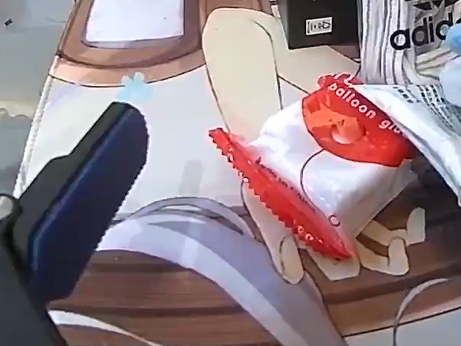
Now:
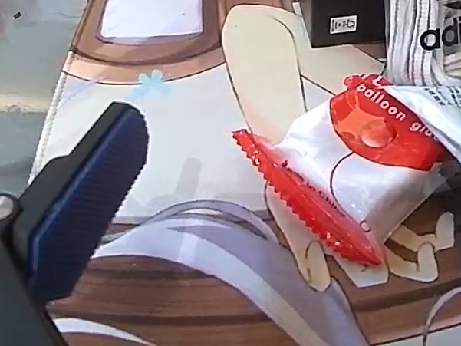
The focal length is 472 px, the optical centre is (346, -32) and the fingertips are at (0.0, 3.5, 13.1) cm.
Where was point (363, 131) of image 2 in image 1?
[333, 129]
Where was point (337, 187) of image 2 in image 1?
[307, 182]
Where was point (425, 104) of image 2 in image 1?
[394, 102]
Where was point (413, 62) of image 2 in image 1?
[384, 61]
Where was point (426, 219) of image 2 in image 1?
[398, 215]
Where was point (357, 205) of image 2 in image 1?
[327, 199]
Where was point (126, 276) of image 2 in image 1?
[110, 270]
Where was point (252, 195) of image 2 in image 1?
[229, 191]
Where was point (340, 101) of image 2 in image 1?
[312, 100]
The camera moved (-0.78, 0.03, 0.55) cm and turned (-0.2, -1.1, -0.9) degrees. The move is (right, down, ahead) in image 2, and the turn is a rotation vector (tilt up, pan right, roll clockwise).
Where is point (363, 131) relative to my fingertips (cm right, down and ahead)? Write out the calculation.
Match in image 1: (333, 129)
Lens distortion: too large to triangulate
Estimated depth: about 15.1 cm
Right of the camera: about 0.5 cm
Down from the camera: about 5.5 cm
Offset = (right, down, depth) - fingertips = (0.5, 5.5, 15.1) - (0.0, 3.5, 13.1) = (0.5, 2.0, 2.0) cm
Between the fingers? no
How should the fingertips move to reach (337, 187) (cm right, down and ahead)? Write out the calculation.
Match in image 1: (307, 182)
Lens distortion: too large to triangulate
Estimated depth: about 13.1 cm
Right of the camera: about -0.3 cm
Down from the camera: about 6.6 cm
Offset = (right, down, depth) - fingertips = (-0.3, 6.6, 13.1) - (0.0, 3.5, 13.1) = (-0.3, 3.1, 0.0) cm
Between the fingers? no
